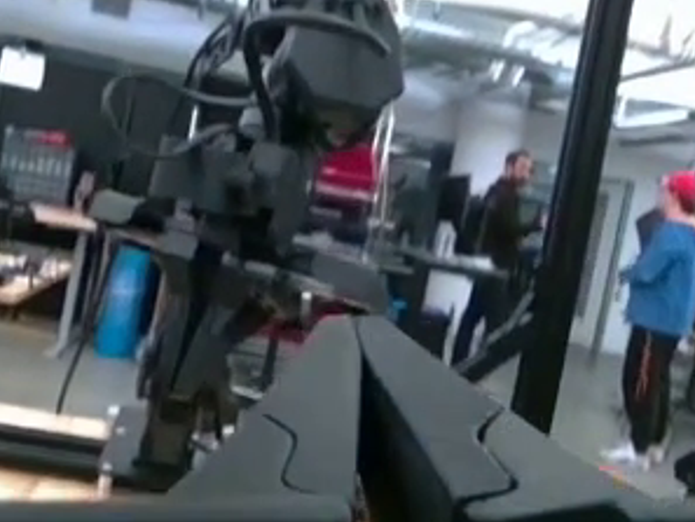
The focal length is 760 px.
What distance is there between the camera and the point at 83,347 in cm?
434.9

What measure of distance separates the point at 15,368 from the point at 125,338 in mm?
756

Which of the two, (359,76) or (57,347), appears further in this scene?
(57,347)

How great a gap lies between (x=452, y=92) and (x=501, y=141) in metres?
0.46

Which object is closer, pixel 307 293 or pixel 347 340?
pixel 347 340

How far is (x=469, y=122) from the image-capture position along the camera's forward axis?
5.03 meters

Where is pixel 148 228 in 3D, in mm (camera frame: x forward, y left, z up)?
(444, 119, 20)

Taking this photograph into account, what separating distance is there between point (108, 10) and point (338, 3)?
500.8 cm

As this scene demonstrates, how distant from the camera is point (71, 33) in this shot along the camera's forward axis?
189.41 inches

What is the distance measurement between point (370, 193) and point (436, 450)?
15.851 ft

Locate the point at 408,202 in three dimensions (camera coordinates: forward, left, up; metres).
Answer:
(4.888, -0.377, 0.379)

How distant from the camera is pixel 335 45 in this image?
376 millimetres

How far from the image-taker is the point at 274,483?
0.203ft

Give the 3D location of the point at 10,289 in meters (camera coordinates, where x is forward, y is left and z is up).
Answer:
(2.013, 0.926, -0.077)

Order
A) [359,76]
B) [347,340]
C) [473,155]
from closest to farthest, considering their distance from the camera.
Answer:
[347,340]
[359,76]
[473,155]

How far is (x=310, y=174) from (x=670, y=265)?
4635mm

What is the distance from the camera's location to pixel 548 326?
2.602ft

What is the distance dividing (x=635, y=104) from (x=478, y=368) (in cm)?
473.3

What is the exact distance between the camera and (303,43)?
370 mm

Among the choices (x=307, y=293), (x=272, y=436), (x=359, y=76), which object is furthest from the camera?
(x=307, y=293)

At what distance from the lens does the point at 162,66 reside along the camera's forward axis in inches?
195.40

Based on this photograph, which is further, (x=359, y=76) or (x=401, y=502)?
(x=359, y=76)

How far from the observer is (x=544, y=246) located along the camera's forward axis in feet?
2.63
